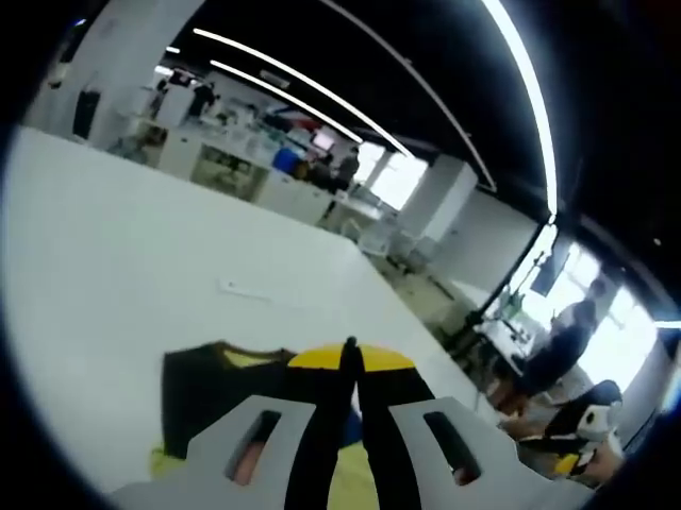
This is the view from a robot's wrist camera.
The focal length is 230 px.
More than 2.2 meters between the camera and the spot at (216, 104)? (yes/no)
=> Yes.
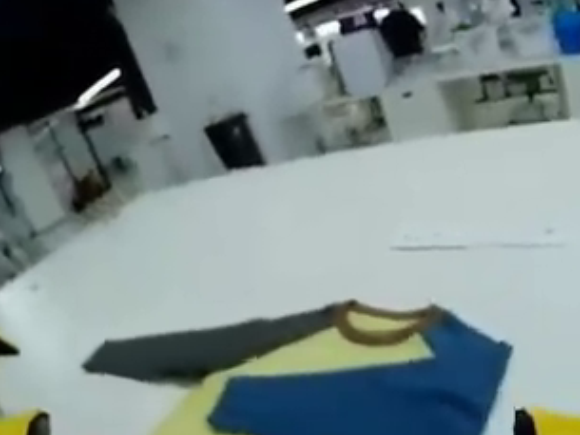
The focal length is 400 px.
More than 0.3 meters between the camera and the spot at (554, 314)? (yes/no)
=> Yes.
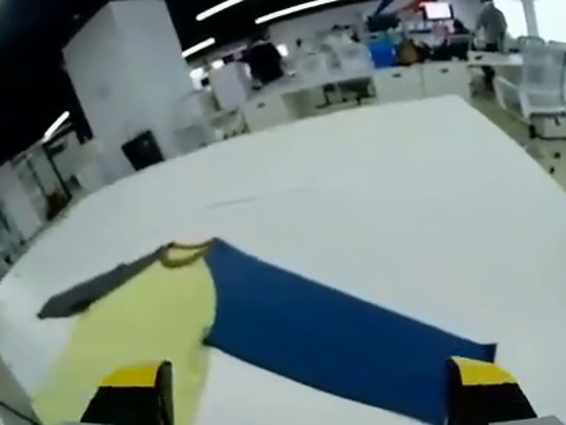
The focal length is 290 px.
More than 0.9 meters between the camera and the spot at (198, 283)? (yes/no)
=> No.
